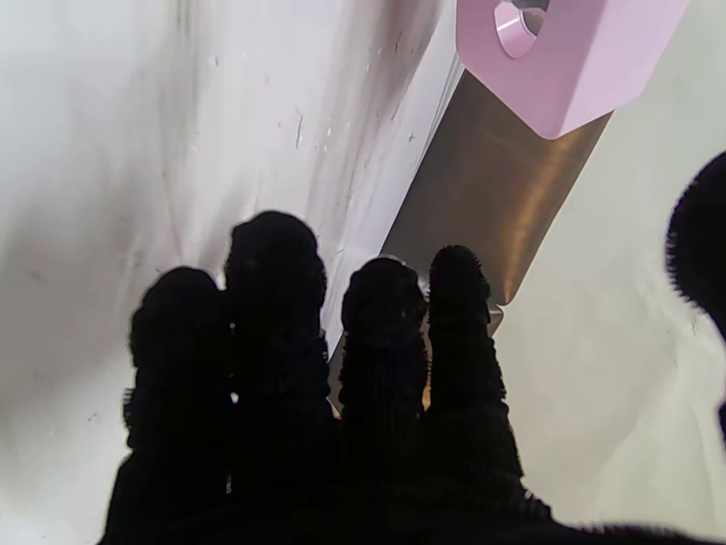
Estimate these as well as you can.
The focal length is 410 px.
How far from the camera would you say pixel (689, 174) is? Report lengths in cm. 46.9 cm
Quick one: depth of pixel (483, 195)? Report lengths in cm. 52.8 cm
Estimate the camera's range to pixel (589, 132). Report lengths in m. 0.497 m
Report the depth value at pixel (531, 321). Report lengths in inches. 20.1 in
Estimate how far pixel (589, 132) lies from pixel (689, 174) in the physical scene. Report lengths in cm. 11.8 cm
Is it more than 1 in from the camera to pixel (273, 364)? Yep
